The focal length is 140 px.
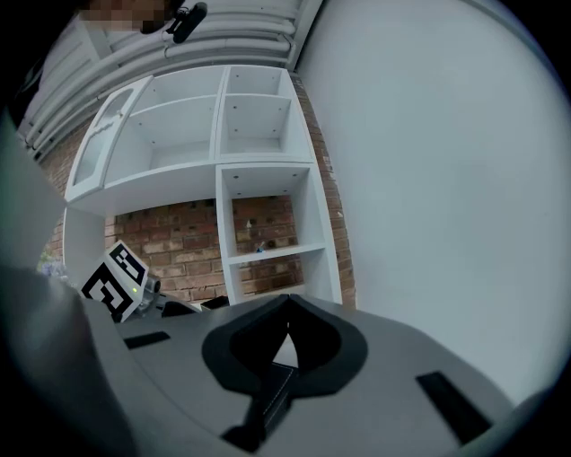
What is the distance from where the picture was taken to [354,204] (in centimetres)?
65.8

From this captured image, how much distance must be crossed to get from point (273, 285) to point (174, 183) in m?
0.56

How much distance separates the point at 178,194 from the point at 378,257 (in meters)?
0.87

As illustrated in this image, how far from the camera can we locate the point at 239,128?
0.52m

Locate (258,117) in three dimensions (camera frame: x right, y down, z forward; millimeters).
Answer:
(-119, -477, 479)

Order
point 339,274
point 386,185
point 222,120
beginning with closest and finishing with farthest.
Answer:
point 222,120 → point 386,185 → point 339,274

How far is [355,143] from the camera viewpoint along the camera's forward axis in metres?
0.55

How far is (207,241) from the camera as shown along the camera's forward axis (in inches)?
21.82

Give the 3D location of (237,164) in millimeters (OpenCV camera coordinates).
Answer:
(-128, -170, 331)

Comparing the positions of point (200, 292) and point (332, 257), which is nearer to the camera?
point (332, 257)

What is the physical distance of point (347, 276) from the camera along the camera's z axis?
0.71 m

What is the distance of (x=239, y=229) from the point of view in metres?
0.60

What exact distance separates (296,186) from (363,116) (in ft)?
1.56

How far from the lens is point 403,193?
0.39 metres

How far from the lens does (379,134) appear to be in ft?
1.38

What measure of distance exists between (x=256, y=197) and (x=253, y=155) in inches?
11.79

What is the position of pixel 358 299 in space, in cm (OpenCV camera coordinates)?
(42.8, 41.7, 68.5)

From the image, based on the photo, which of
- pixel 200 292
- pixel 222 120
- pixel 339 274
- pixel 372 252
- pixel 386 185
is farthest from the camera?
pixel 339 274

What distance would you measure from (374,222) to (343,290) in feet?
1.38

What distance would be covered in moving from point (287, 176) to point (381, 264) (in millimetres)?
549

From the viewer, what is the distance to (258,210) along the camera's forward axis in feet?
2.06

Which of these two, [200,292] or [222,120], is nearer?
[222,120]

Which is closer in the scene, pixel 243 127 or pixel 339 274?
pixel 243 127
